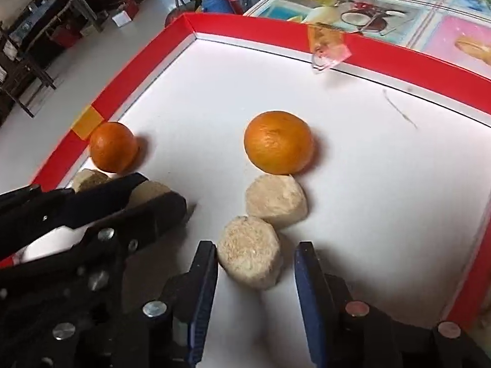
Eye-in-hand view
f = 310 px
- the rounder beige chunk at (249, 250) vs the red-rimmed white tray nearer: rounder beige chunk
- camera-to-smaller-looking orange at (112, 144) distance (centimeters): 17
